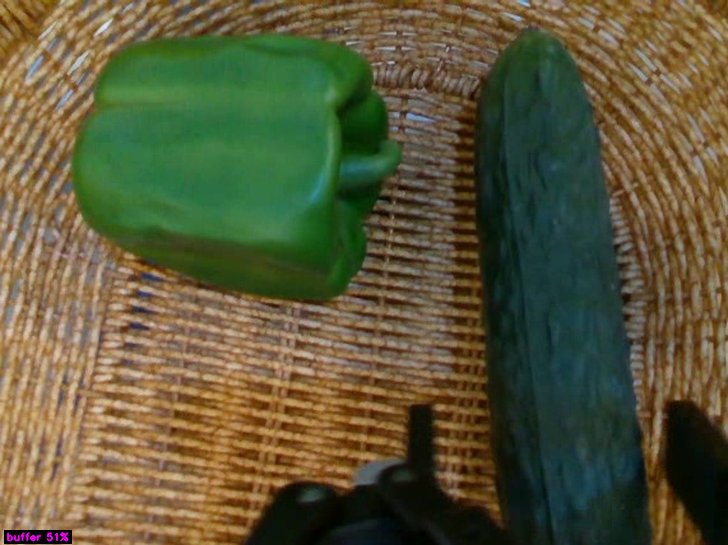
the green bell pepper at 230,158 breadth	3 in.
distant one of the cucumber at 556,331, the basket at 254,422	The basket.
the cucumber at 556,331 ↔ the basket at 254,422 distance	4 in.
